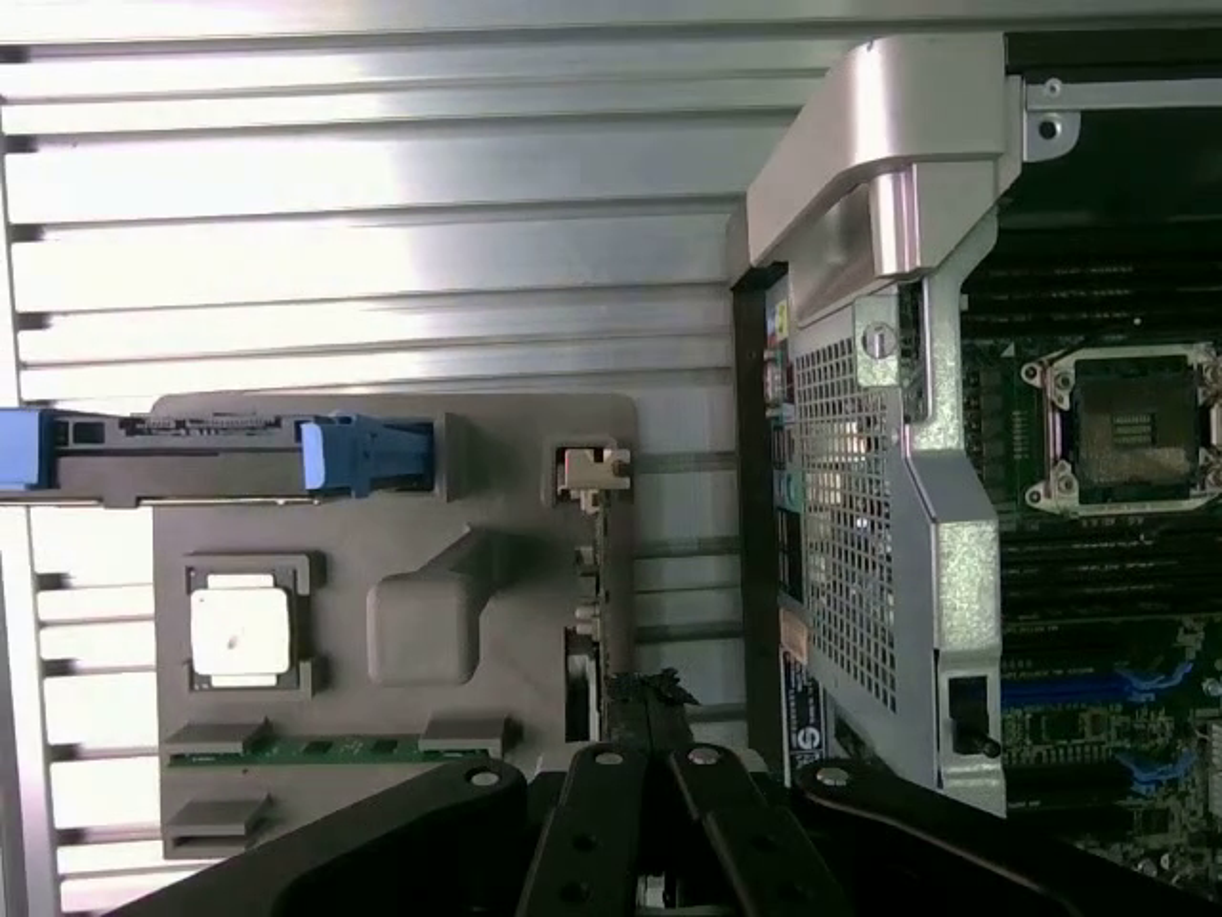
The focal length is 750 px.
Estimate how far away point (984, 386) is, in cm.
33.1
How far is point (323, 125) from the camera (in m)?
0.34
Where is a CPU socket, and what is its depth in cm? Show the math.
Position in the image: (1131, 411)
Endpoints: (1119, 348), (1126, 513)
Span in the image = √((1126 - 1119)² + (513 - 348)²) = 165 px
Real span ≈ 7.4 cm
Distance = focal length × real span / span in the image = 750 × 7.4 / 165 = 33.6 cm
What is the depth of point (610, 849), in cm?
8.2
